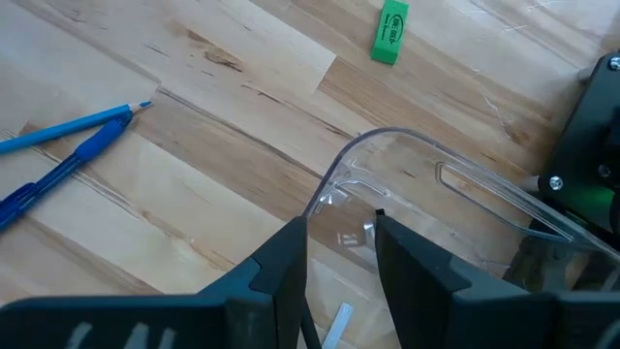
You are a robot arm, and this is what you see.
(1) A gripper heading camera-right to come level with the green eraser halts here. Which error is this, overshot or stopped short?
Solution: stopped short
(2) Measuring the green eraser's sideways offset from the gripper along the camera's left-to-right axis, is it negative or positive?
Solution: positive
